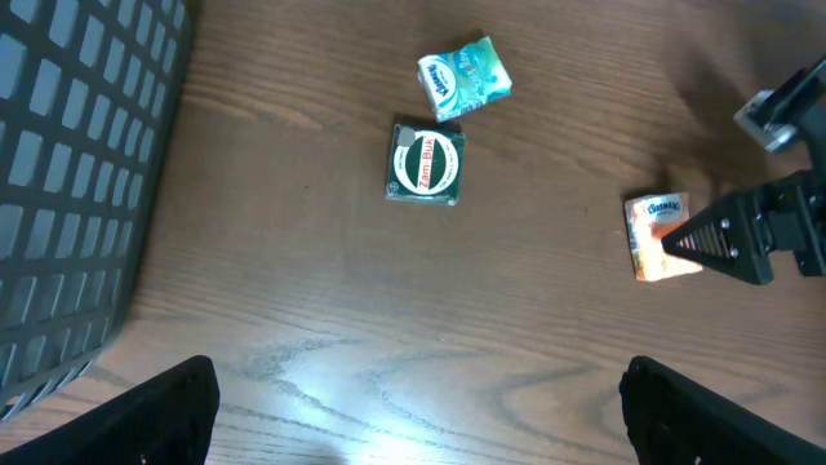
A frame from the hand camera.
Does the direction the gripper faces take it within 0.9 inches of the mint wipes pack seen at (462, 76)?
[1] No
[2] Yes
[1]

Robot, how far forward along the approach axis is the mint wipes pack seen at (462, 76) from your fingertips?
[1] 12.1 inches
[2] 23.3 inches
[1]

